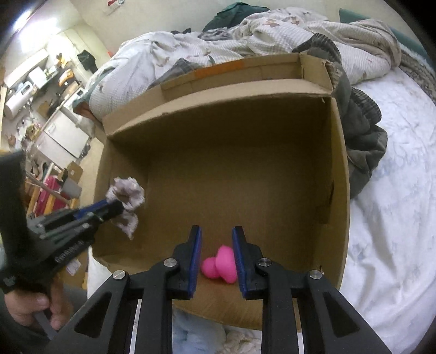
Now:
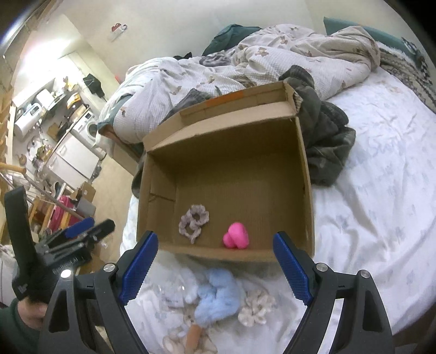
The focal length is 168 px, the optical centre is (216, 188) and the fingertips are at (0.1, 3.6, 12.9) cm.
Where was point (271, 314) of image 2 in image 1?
out of view
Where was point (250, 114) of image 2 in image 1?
[252, 88]
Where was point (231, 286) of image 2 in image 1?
[205, 333]
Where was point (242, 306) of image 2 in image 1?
[219, 351]
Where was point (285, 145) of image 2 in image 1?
[302, 134]
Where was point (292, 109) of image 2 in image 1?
[321, 86]
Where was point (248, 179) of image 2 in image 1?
[244, 180]
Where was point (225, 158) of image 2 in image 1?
[212, 147]
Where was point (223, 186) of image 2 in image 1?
[208, 185]
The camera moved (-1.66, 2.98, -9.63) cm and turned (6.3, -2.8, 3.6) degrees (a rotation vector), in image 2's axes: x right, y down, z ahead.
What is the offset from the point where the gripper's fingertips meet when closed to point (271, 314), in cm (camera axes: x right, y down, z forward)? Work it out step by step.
In image 1: out of view, so can't triangulate
Depth by eye ≈ 19.6 cm
Right of the camera ≈ 8.5 cm
Down from the camera ≈ 19.6 cm
Offset = (right, down, depth) − fingertips = (8.5, 19.6, 19.6) − (0.1, 3.6, 12.9) = (8.4, 16.0, 6.7) cm
Is that point where the fingertips would close? no
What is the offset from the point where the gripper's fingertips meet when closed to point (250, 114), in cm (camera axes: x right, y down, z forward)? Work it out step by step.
In image 1: (252, 88)
Lens distortion: too large to triangulate
Depth by eye ≈ 27.4 cm
Right of the camera ≈ 6.1 cm
Down from the camera ≈ -13.3 cm
Offset = (right, down, depth) − fingertips = (6.1, -13.3, 27.4) − (0.1, 3.6, 12.9) = (6.0, -16.9, 14.5) cm
Is that point where the fingertips would close? no
